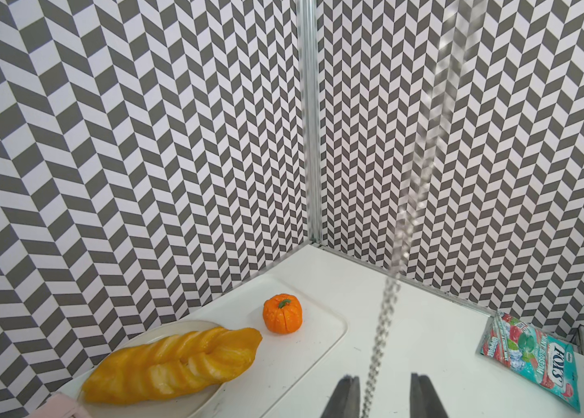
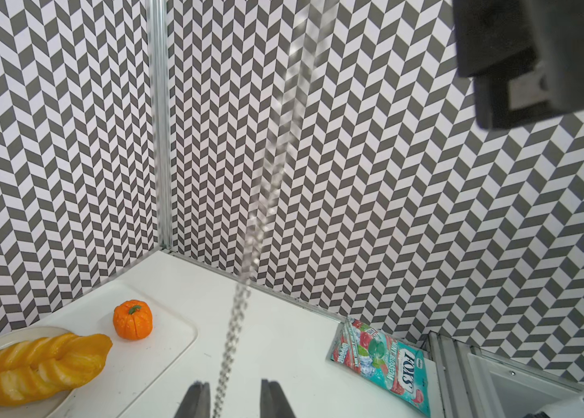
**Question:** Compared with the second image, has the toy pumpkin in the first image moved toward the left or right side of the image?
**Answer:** Right

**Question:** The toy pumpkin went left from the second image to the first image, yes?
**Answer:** No

